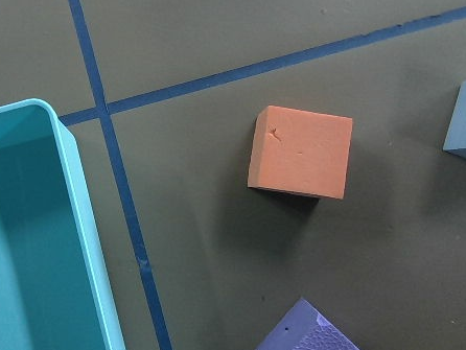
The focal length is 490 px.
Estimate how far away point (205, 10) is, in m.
0.421
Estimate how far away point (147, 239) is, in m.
0.406
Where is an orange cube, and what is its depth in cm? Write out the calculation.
Position in the image: (301, 145)
Edges: (294, 194), (306, 112)
Size in pixels = √((306 - 294)² + (194 - 112)²) = 83 px
Actual size ≈ 6.0 cm
Depth = focal length × actual size / size in pixels = 490 × 6.0 / 83 = 35.4 cm
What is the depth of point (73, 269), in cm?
40.4
